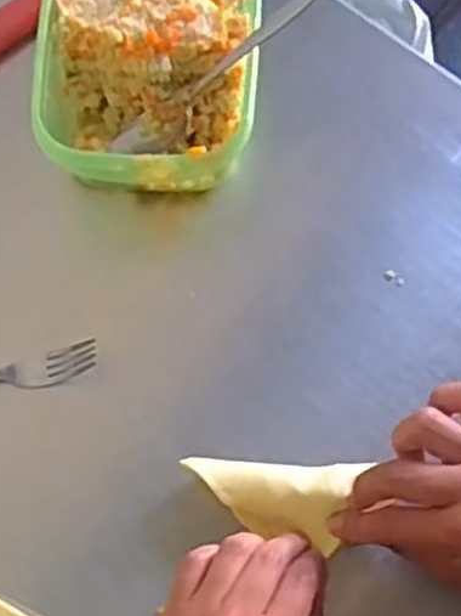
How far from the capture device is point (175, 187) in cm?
56.3

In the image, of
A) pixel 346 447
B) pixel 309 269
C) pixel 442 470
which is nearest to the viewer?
pixel 442 470

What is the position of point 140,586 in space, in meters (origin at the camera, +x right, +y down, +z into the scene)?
(-0.053, 0.161, 0.487)

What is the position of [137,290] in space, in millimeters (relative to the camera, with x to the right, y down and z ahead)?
(-60, -10, 559)

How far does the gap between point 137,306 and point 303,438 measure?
5.34 inches

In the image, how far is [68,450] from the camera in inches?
20.34

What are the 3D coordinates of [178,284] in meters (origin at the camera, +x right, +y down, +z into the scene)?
(-0.033, -0.014, 0.562)

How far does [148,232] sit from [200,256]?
0.039 meters

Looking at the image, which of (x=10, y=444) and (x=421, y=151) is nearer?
(x=10, y=444)

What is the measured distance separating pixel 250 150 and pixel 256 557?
0.907ft

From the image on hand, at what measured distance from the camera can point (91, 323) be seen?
54.7 centimetres

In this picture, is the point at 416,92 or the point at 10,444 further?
the point at 416,92

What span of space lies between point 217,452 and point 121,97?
0.784 feet

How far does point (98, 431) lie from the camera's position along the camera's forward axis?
20.49 inches

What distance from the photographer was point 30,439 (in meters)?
0.517

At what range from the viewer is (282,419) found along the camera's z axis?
0.523 m

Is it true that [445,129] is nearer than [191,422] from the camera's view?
No

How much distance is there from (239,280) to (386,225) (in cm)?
10.1

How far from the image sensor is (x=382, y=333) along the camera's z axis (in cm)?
54.2

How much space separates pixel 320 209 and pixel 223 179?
0.223ft

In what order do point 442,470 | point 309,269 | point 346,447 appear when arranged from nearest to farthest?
point 442,470
point 346,447
point 309,269

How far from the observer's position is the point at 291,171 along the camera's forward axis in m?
0.582

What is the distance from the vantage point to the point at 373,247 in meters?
0.561
